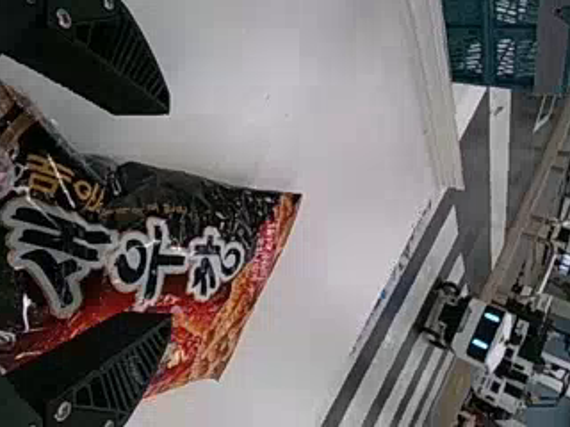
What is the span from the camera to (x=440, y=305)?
3.75 metres

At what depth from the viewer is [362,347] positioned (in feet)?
8.89

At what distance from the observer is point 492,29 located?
0.42 meters

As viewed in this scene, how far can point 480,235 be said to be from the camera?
453.4cm

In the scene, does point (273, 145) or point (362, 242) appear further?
point (362, 242)

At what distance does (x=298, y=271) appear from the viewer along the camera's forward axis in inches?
16.46

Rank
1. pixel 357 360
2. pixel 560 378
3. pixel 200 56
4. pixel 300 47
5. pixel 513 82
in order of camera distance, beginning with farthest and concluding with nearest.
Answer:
1. pixel 560 378
2. pixel 357 360
3. pixel 513 82
4. pixel 300 47
5. pixel 200 56

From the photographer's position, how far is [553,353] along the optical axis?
35.324 ft

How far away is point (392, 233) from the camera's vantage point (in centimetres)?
57.7

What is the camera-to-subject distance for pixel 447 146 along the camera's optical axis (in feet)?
1.87

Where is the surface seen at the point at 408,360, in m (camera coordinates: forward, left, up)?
(3.766, -1.234, -1.464)

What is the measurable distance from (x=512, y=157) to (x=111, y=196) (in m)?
5.30

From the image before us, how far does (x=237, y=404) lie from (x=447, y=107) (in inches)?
17.55

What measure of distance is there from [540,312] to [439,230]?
6.37 metres

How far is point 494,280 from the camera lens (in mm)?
5988

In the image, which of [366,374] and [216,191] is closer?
[216,191]

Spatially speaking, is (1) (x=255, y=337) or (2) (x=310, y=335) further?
(2) (x=310, y=335)

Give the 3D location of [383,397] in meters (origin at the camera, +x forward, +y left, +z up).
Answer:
(3.517, -0.917, -1.709)

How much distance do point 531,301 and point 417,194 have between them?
8.76m

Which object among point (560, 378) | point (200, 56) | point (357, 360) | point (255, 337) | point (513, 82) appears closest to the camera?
point (200, 56)

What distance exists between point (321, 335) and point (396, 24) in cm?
38.6

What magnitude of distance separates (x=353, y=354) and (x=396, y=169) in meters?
2.35

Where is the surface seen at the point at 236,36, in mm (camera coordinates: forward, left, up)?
(278, 35, 127)
